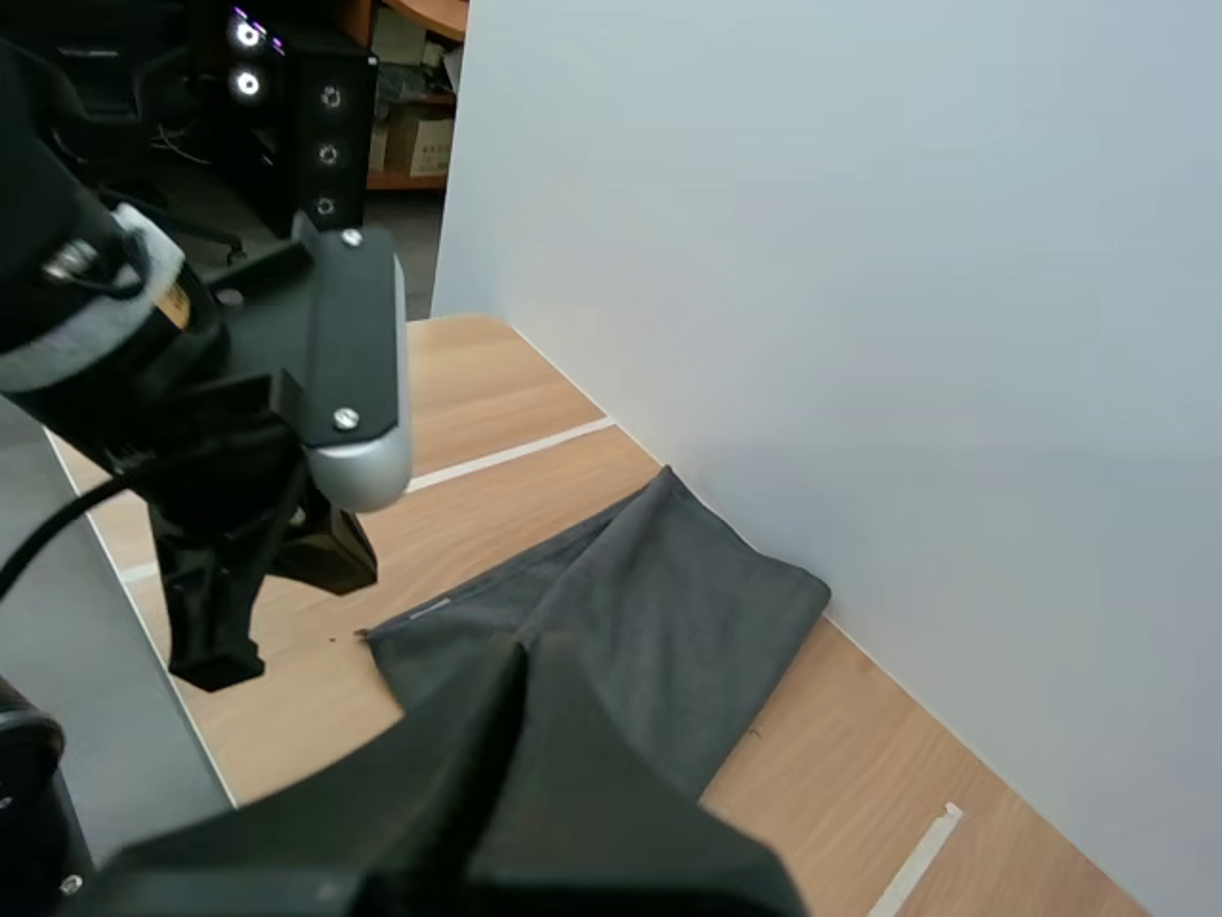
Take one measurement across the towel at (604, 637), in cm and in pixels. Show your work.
Physical size ≈ 21.3 cm
Edge pixels: (502, 564), (742, 737)
Size in the image = √((742 - 502)² + (737 - 564)²) = 296 px
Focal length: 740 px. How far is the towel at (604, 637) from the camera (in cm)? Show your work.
Depth = focal length × physical size / size in the image = 740 × 21.3 / 296 = 53.2 cm
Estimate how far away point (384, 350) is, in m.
0.214
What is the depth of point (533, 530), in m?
0.602
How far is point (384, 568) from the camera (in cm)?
52.8
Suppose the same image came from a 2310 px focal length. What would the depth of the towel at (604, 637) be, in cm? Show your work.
Depth = focal length × physical size / size in the image = 2310 × 21.3 / 296 = 166.2 cm
